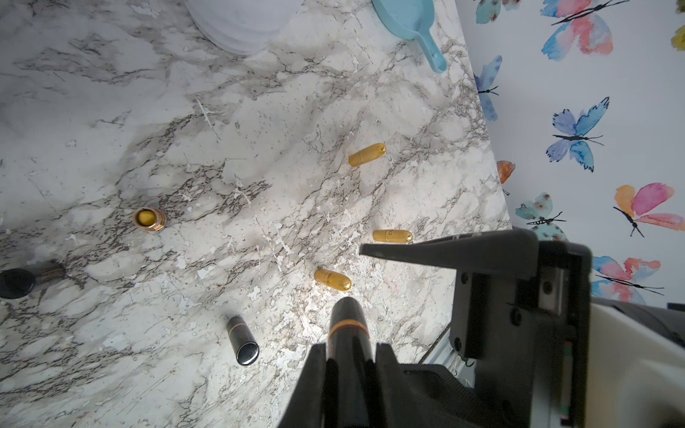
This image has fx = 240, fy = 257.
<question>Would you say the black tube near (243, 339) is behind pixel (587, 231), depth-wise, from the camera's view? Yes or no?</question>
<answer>No.</answer>
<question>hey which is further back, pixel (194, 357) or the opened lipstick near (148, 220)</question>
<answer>I think pixel (194, 357).</answer>
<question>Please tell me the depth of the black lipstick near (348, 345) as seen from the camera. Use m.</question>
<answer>Depth: 0.09 meters.</answer>
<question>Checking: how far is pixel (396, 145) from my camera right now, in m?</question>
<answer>It's about 0.43 meters away.</answer>
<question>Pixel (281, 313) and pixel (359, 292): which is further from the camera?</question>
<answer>I think pixel (359, 292).</answer>
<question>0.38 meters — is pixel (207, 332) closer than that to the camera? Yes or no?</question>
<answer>Yes.</answer>
